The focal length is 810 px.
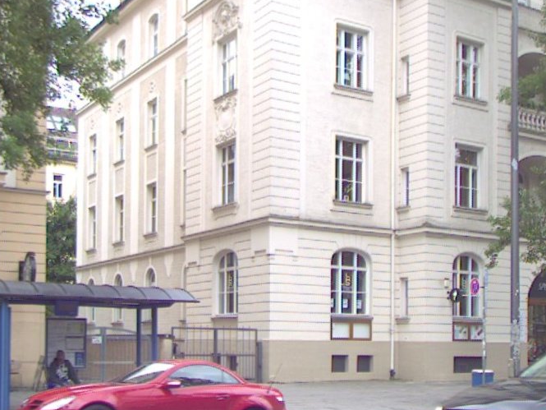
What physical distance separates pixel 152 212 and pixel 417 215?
1339cm

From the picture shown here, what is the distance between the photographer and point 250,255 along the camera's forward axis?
2839 cm

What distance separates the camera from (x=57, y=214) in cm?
6075

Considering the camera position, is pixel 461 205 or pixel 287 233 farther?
pixel 461 205

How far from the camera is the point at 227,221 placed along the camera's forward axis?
29.6m

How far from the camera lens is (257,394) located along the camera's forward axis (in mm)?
11706

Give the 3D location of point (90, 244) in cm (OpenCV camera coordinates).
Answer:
(-1005, 206, 4419)

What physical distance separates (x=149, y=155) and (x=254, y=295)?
13.0 m

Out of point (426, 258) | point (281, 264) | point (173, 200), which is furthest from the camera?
point (173, 200)

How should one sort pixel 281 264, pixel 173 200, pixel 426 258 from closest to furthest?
1. pixel 281 264
2. pixel 426 258
3. pixel 173 200

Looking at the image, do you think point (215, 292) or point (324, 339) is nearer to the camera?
point (324, 339)

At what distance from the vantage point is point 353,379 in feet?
85.1

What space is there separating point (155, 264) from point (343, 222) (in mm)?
11317

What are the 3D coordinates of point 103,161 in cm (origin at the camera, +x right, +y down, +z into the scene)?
(-906, -223, 4344)

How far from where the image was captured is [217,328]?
30149 mm

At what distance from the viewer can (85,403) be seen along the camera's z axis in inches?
403

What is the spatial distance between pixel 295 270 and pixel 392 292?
454 cm

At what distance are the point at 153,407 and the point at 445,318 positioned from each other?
20.9 meters

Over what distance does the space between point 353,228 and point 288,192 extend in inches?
122

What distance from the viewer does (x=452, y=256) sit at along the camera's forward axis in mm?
30816

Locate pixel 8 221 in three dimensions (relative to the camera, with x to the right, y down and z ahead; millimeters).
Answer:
(-7527, 437, 22750)

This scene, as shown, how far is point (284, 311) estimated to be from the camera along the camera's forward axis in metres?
27.7

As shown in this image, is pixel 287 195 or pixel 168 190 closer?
pixel 287 195
